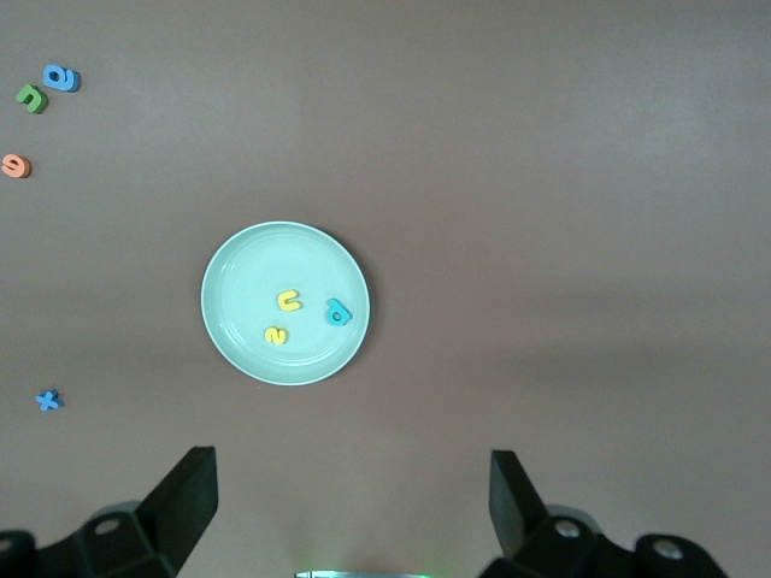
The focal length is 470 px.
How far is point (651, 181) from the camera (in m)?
0.53
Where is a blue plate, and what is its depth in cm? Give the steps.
Position in the image: (269, 259)
Edge pixels: (201, 303), (369, 303)
Apparent size = 369 - 201 = 168 px
Physical size ≈ 20.0 cm
Depth = focal length * physical size / apparent size = 470 * 20.0 / 168 = 56.0 cm
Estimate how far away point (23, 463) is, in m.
0.64
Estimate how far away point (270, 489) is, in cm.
63.3
